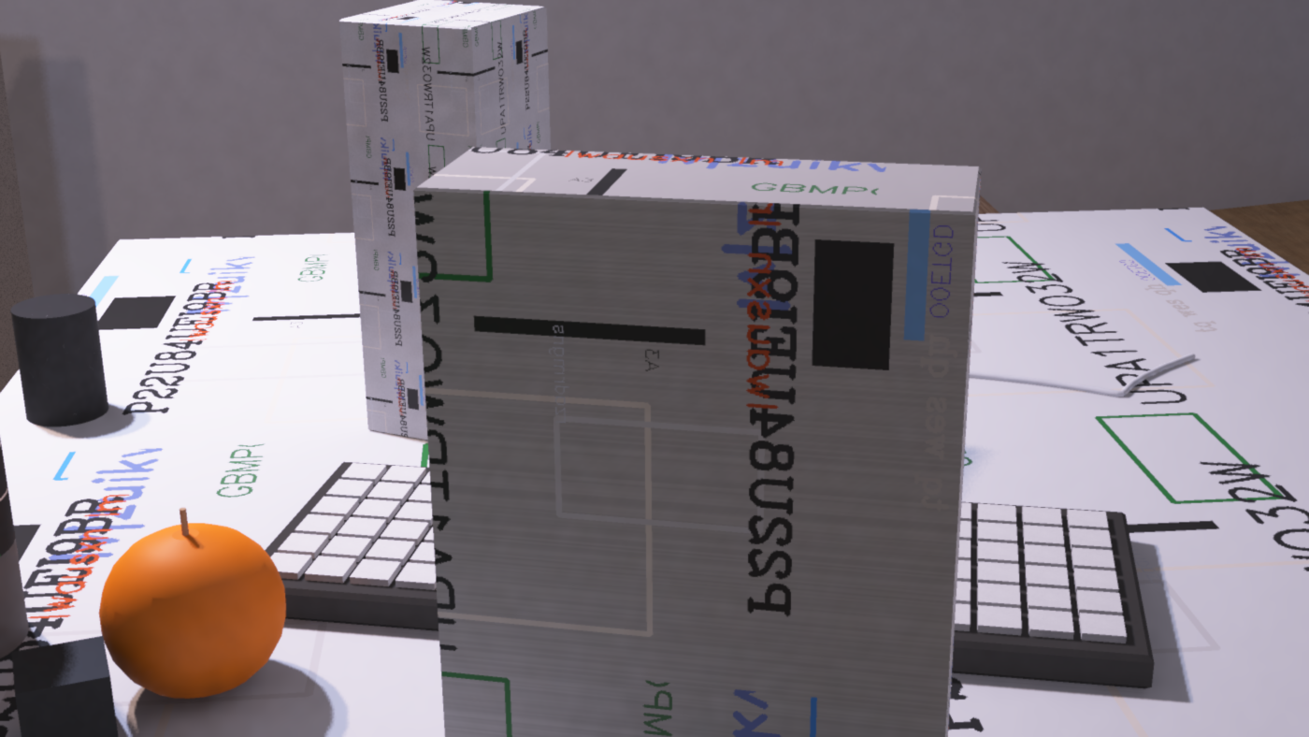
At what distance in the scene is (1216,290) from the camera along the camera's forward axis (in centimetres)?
108.6

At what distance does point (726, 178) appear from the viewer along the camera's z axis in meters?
0.502

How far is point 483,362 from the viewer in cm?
50.9

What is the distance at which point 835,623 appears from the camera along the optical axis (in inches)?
20.23

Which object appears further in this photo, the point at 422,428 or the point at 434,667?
the point at 422,428

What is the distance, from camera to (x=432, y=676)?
64.0 centimetres

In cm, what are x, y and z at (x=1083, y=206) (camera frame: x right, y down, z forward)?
(117.3, -44.4, 466.1)

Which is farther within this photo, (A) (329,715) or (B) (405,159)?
(B) (405,159)

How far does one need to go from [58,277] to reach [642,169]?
3573mm

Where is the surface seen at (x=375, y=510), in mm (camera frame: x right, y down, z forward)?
(-121, 62, 740)

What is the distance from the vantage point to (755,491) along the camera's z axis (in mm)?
505

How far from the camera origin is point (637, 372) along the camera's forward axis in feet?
1.639

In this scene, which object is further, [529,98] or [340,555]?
[529,98]

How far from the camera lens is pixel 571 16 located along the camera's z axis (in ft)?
13.188

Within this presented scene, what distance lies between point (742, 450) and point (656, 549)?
43mm

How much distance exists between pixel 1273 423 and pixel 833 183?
18.43 inches

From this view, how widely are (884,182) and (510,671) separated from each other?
194 mm
